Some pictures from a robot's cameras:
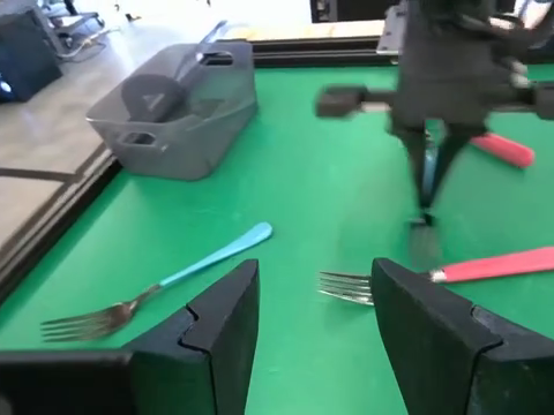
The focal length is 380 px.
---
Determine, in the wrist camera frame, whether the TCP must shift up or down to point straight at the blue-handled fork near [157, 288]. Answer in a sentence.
The gripper should go down.
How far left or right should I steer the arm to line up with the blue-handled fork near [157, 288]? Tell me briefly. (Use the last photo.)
119 mm left, approximately.
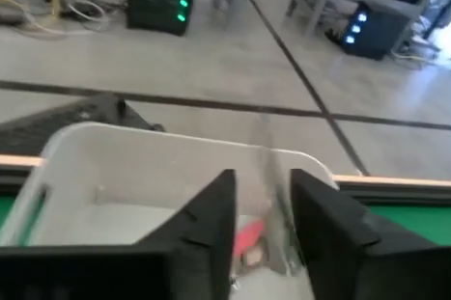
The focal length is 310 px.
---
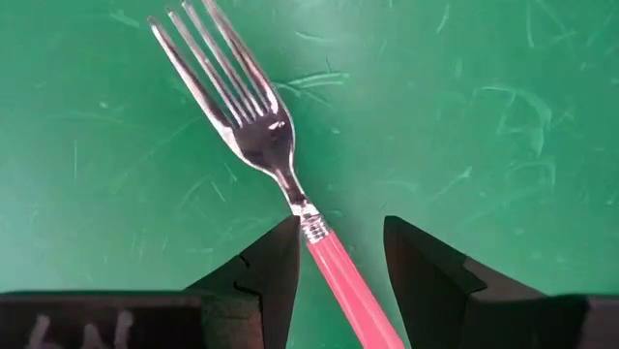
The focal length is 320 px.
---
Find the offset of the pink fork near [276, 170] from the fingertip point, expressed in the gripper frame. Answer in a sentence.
The pink fork near [276, 170] is 26 mm left, 14 mm up and 22 mm forward.
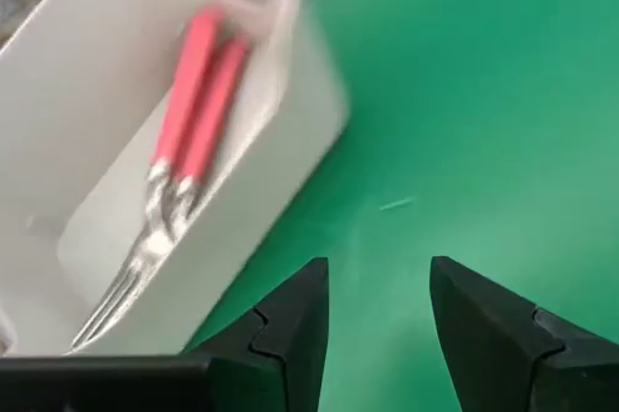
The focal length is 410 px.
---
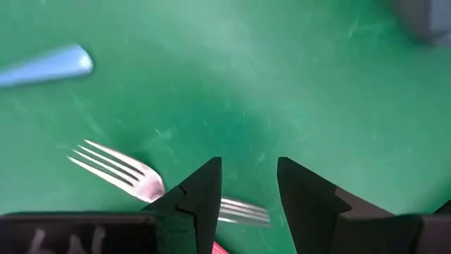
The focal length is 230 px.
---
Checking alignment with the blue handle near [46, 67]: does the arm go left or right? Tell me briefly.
My answer: left.
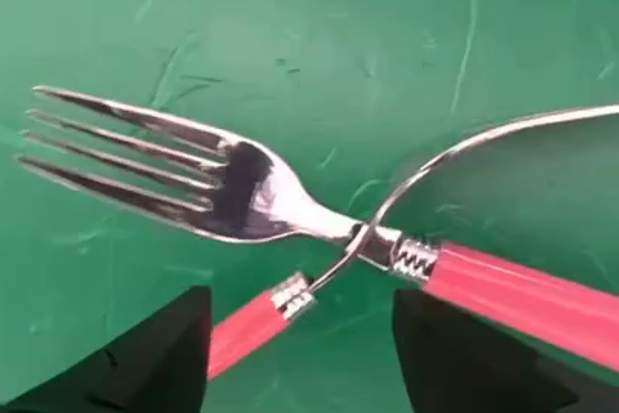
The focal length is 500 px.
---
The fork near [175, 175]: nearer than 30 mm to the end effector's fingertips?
No
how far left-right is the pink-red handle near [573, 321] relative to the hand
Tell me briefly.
Should be 58 mm right.
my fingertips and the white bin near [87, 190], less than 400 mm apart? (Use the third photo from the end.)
Yes
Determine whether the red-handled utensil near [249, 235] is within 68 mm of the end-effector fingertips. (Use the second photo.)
No
